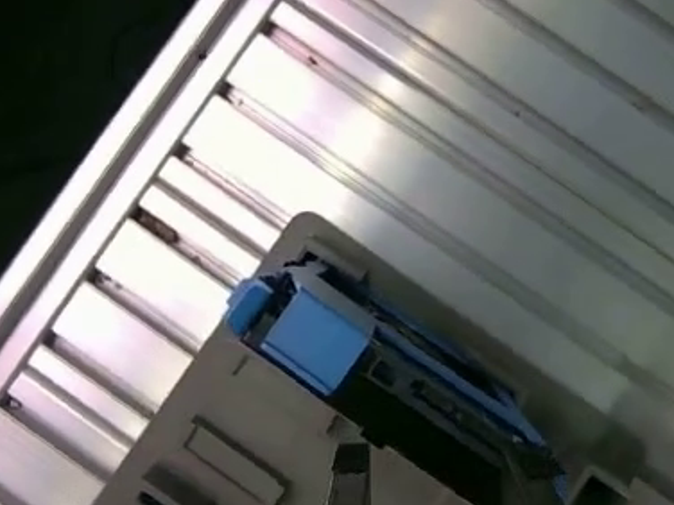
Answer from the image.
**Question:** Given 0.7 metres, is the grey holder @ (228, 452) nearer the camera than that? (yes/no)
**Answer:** yes

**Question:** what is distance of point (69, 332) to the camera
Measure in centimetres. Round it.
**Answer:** 39 centimetres

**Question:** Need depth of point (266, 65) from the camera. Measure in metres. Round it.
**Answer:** 0.37 metres

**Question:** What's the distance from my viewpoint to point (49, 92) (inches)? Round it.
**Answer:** 49 inches

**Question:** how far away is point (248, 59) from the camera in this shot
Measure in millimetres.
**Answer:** 374 millimetres

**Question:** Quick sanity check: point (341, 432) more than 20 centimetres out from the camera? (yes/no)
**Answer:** yes

